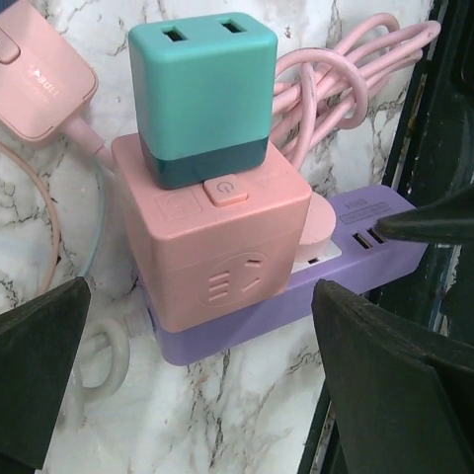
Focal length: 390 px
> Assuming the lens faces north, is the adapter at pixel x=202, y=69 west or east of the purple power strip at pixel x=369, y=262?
west
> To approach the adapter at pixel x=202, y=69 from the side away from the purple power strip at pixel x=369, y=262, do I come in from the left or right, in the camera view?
left
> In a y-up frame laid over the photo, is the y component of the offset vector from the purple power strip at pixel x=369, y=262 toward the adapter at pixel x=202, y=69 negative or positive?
positive
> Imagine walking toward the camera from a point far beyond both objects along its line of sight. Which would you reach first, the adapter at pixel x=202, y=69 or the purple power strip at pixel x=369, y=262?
the purple power strip
